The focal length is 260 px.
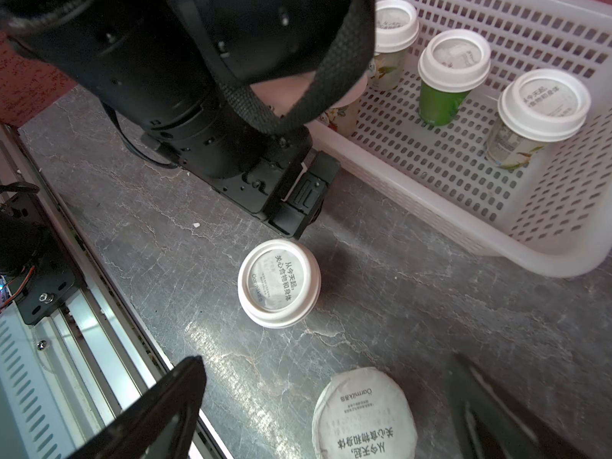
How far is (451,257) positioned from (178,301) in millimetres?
314

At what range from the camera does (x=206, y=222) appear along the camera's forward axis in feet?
1.122

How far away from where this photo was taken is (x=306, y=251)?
228 millimetres

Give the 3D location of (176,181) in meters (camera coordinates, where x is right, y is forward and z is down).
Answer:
(-0.182, 0.375, -0.063)

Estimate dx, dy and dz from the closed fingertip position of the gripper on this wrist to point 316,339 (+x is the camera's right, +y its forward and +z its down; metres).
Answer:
(0.006, 0.173, 0.057)

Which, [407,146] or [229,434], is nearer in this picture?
[229,434]

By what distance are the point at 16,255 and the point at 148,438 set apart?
0.396m

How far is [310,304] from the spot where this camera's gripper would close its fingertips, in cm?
11.8

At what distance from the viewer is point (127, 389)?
0.937ft

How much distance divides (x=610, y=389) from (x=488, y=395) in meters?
0.270

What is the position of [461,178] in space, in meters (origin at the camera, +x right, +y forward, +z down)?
(0.186, 0.295, -0.057)

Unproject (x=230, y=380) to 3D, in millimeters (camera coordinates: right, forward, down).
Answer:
(-76, 270, 143)

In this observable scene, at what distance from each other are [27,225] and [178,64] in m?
0.413

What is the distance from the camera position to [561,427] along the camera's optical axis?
208 millimetres

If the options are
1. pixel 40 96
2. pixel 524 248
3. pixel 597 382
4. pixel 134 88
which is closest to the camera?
pixel 134 88

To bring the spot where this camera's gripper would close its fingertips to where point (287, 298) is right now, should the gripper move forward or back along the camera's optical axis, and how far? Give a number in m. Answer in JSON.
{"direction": "forward", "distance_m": 0.126}

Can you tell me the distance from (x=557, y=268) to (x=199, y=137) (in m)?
0.229

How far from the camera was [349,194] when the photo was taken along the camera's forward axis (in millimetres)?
321

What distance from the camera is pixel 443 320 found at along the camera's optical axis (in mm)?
253

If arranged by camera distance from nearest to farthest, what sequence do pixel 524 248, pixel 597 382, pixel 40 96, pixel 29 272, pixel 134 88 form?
pixel 134 88, pixel 524 248, pixel 597 382, pixel 29 272, pixel 40 96

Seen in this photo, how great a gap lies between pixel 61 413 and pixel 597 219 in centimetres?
50.6

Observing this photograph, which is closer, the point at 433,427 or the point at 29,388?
the point at 433,427

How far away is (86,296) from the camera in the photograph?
13.18 inches

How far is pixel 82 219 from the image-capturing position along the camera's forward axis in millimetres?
379

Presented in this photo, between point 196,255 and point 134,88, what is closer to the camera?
point 134,88

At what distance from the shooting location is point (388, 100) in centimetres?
35.5

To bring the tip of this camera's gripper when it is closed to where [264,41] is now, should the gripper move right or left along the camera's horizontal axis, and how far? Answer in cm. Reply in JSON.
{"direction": "left", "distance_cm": 1.9}
